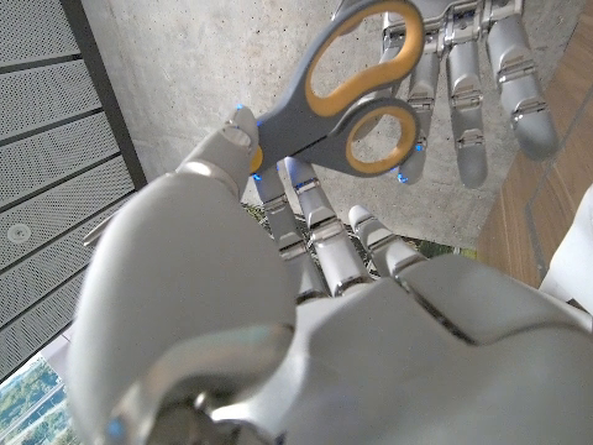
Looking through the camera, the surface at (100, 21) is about 104.4 cm away.
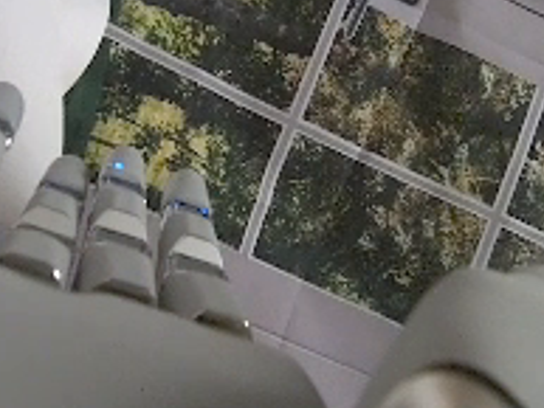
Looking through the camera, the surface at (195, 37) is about 52.8 cm away.
